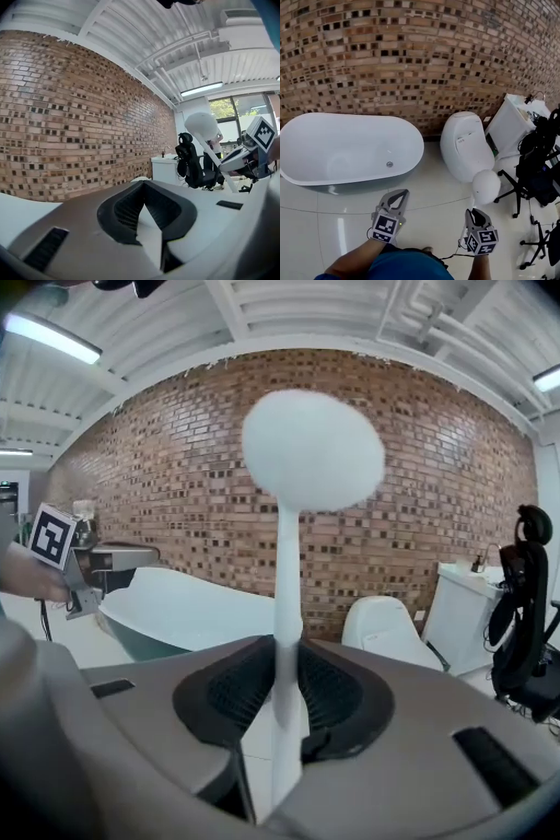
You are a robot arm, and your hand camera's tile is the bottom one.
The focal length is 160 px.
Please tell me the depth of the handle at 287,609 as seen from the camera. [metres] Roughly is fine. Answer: 0.11 metres.
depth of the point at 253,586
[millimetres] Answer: 1198 millimetres.
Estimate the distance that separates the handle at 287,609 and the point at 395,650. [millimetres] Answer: 930 millimetres.
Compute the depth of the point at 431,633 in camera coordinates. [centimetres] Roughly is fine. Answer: 96 centimetres.
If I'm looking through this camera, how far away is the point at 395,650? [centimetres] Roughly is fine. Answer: 69 centimetres.
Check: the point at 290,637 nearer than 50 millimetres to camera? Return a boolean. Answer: False
